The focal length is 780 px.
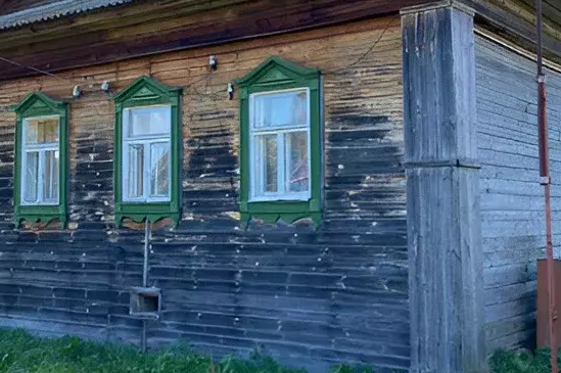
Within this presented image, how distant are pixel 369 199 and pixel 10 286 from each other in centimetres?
582

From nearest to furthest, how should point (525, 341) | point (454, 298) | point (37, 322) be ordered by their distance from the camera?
point (454, 298) → point (525, 341) → point (37, 322)

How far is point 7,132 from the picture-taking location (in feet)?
36.4

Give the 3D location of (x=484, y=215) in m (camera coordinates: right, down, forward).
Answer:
(2.02, 0.28, 7.77)

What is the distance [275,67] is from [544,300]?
3.73 m

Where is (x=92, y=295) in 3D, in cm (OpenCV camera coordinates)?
(-240, 139, 1001)

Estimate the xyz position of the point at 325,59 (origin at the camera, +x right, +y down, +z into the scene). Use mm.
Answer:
(468, -1322, 8054)

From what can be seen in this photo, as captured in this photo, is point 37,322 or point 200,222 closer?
point 200,222

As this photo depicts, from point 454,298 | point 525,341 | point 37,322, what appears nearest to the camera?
point 454,298

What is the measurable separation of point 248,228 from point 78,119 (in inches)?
126

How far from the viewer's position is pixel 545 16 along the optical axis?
930 cm

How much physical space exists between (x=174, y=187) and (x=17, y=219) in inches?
117

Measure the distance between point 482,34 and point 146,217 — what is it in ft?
14.6

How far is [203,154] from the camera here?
353 inches

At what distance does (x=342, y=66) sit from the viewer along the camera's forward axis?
7.94 meters

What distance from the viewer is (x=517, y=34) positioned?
28.2 feet

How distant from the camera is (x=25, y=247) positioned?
35.5ft

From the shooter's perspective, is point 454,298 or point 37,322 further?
point 37,322

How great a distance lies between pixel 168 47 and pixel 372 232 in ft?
11.4

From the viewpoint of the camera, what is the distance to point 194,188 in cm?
904

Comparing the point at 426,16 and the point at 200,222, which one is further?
the point at 200,222

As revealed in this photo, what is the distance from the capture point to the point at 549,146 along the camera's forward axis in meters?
9.65

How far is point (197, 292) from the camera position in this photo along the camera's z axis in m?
9.00
